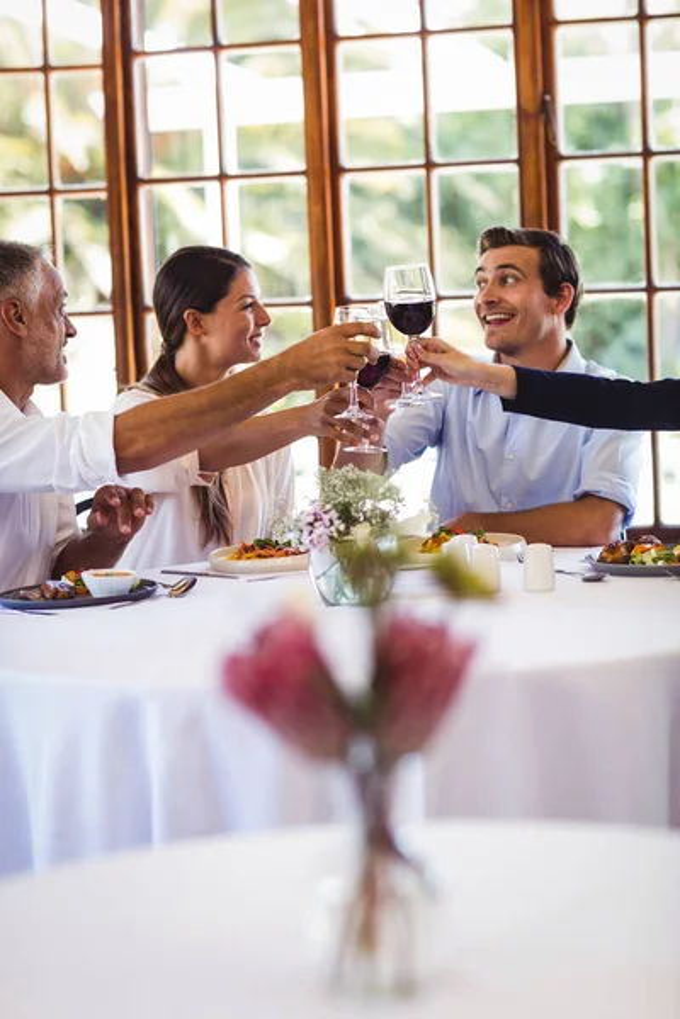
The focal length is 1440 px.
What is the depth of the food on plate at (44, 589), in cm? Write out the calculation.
Edges: (18, 593), (76, 588)
Real size ~ 9.5 cm
Size in the image = sqrt((76 - 18)**2 + (593 - 588)**2) = 58 px
Distance from the camera = focal length * real size / size in the image = 1440 * 9.5 / 58 = 235.9 cm
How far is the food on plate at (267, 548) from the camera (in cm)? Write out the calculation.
Edges: (228, 556), (306, 551)
Real size ~ 14.9 cm
Size in the image = sqrt((306 - 228)**2 + (556 - 551)**2) = 78 px
Distance from the camera = focal length * real size / size in the image = 1440 * 14.9 / 78 = 275.1 cm
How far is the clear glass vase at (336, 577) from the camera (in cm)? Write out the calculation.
Edges: (310, 549), (394, 549)
Real size ~ 12.8 cm
Size in the image = 394 - 310 = 84 px
Distance from the camera = focal length * real size / size in the image = 1440 * 12.8 / 84 = 219.4 cm
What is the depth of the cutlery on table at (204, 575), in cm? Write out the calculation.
Edges: (160, 571), (238, 576)
Real size ~ 14.7 cm
Size in the image = sqrt((238 - 160)**2 + (576 - 571)**2) = 78 px
Distance from the camera = focal length * real size / size in the image = 1440 * 14.7 / 78 = 271.4 cm
